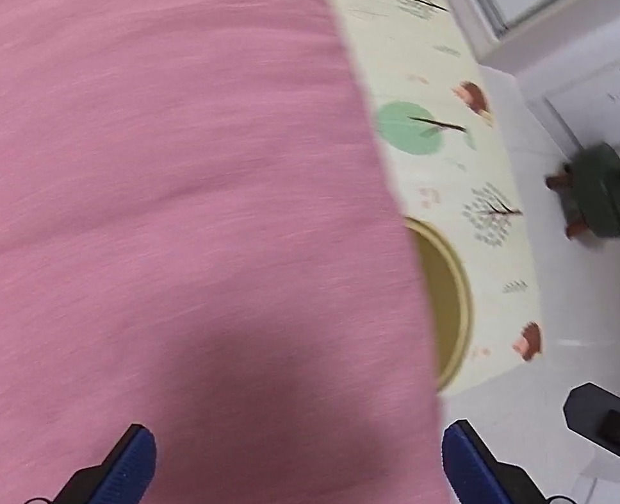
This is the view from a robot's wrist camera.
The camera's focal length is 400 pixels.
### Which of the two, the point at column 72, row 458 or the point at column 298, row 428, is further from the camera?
The point at column 298, row 428.

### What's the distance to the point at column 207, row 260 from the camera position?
7.9 inches.

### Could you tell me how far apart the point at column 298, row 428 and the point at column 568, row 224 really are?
55.5 inches.

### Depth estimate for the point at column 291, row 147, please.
9.2 inches.

